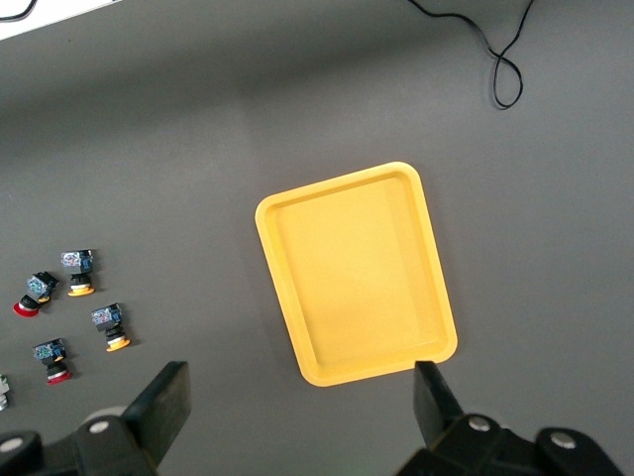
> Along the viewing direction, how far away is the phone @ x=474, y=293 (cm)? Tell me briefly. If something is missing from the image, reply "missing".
missing
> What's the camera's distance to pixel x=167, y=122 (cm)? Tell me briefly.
I'd estimate 63.8 centimetres.
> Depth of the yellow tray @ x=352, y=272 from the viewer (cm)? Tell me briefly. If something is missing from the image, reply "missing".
Estimated at 64.4 centimetres.
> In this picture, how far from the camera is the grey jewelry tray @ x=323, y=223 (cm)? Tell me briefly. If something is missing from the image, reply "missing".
missing
